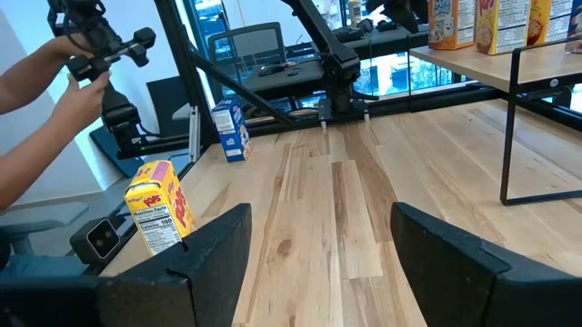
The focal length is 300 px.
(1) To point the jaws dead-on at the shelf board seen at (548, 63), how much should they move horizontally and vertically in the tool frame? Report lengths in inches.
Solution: The gripper should go 11.0 inches right and 1.8 inches up.
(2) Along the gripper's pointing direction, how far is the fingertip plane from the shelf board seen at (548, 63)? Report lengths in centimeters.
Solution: 26.4 centimeters more.
